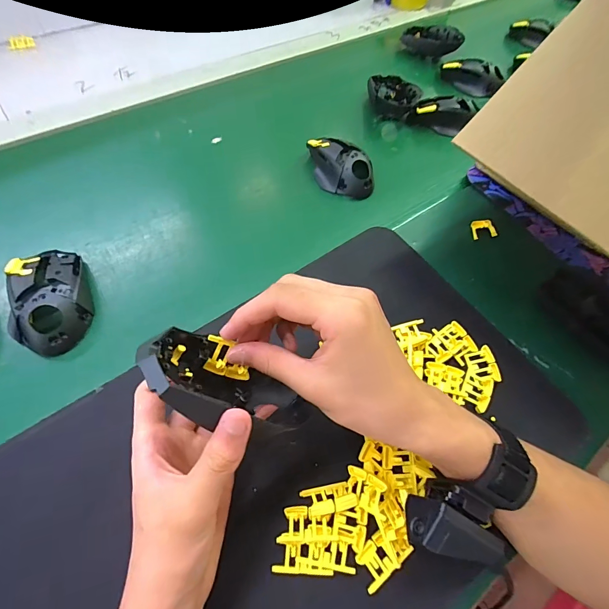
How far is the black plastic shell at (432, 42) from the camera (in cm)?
66.8
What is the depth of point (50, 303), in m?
0.33
